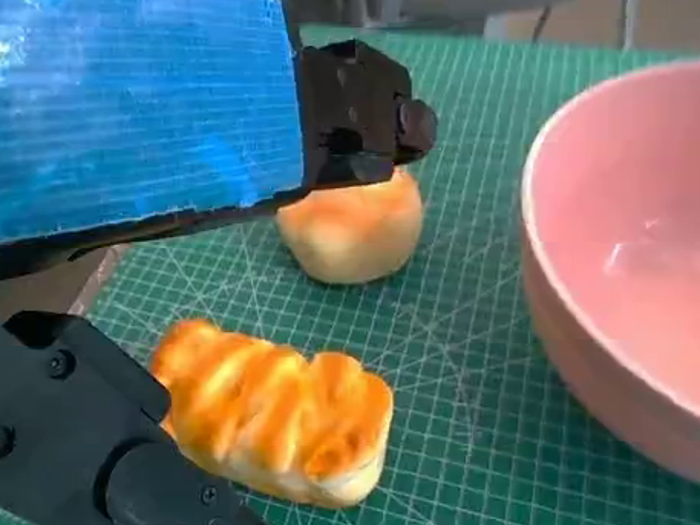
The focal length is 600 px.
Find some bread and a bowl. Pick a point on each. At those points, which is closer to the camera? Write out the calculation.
Bread: at (281, 423), depth ≈ 23.9 cm
Bowl: at (659, 196), depth ≈ 30.1 cm
Comparison: 23.9 < 30.1
Answer: bread
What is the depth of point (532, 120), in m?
0.40
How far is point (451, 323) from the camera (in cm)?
30.7
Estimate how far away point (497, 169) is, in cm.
37.3
